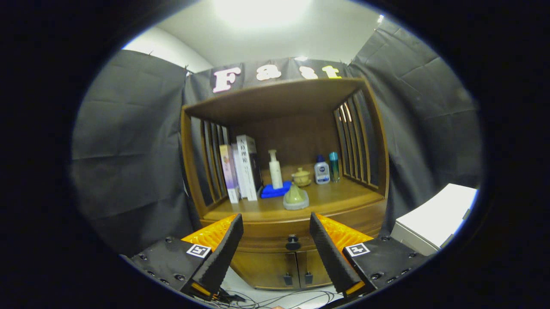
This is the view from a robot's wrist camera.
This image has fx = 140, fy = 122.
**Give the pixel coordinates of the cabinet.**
(283, 128)

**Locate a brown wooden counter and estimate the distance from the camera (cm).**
(344, 195), 40 cm

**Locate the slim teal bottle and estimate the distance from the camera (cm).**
(334, 166), 56 cm

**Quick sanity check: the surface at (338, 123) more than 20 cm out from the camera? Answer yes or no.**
yes

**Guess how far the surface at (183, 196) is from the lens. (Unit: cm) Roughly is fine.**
77 cm

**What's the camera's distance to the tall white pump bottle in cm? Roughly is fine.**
56 cm

